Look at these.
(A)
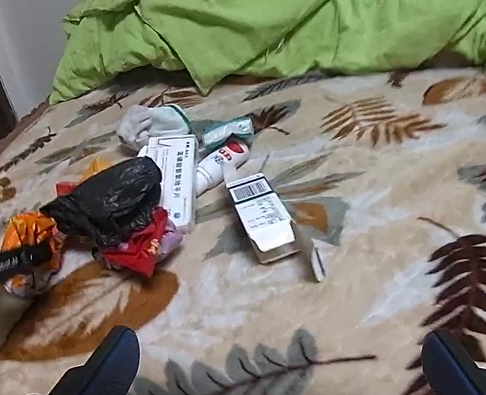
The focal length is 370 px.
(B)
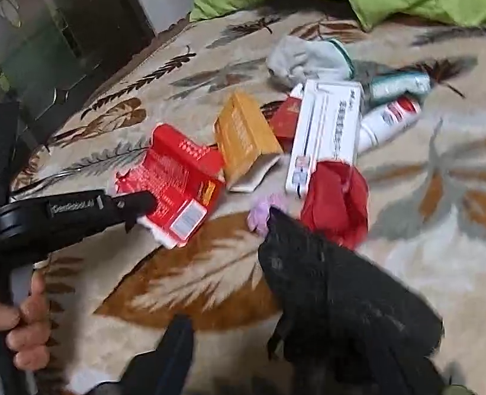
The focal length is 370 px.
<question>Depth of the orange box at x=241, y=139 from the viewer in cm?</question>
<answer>31.9</answer>
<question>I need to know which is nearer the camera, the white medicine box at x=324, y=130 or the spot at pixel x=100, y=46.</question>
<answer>white medicine box at x=324, y=130</answer>
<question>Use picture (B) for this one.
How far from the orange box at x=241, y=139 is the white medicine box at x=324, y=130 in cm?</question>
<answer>7.3</answer>
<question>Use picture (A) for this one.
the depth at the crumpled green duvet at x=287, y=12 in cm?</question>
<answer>56.9</answer>
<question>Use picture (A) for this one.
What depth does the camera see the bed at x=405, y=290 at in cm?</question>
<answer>22.1</answer>
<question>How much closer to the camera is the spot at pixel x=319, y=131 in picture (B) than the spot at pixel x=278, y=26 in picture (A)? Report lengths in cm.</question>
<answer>28.0</answer>
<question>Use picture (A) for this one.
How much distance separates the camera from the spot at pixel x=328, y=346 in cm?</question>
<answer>20.2</answer>
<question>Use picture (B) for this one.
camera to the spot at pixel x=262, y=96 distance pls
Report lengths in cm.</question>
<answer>42.1</answer>
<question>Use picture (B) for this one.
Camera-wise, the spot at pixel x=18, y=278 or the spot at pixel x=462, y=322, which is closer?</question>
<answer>spot at pixel x=462, y=322</answer>
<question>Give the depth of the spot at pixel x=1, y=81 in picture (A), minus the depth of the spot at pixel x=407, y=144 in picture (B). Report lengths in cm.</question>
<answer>71.3</answer>
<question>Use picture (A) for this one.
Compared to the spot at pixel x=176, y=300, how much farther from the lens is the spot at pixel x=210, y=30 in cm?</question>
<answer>32.3</answer>
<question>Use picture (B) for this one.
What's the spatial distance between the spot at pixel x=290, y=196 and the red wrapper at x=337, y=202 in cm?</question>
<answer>7.2</answer>
